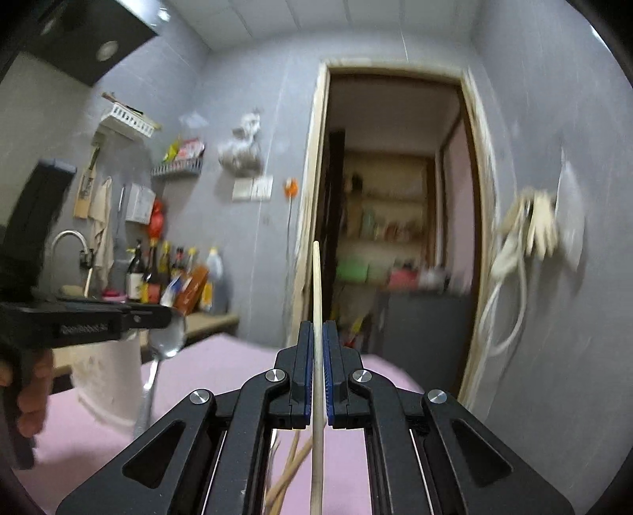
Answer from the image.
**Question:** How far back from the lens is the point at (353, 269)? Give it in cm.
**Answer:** 200.7

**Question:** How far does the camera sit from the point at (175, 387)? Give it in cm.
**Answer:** 31.9

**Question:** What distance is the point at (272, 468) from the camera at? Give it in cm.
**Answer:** 19.3

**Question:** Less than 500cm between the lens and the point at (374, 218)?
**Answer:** Yes

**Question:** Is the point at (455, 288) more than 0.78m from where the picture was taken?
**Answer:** Yes

